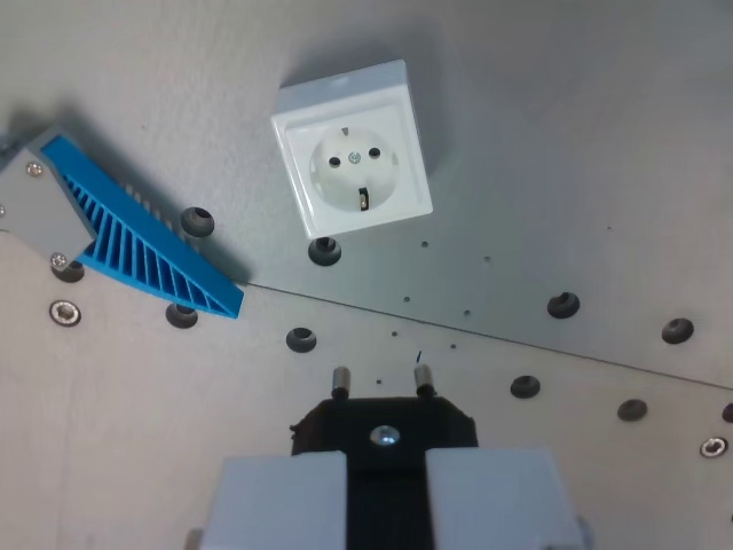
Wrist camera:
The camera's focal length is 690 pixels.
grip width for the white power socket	2.3 inches.
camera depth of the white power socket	12.1 inches.
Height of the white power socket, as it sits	2.0 inches.
